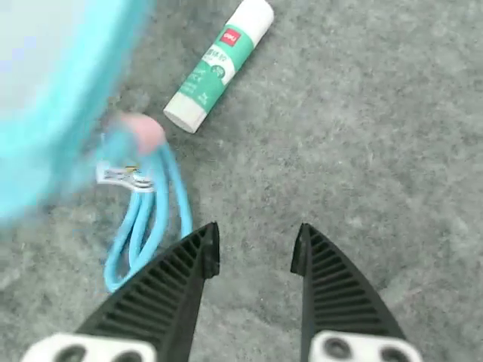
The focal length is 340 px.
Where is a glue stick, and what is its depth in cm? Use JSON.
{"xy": [219, 65], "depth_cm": 17.9}
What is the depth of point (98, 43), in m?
0.100
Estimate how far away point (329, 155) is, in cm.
19.2
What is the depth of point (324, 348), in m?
0.074
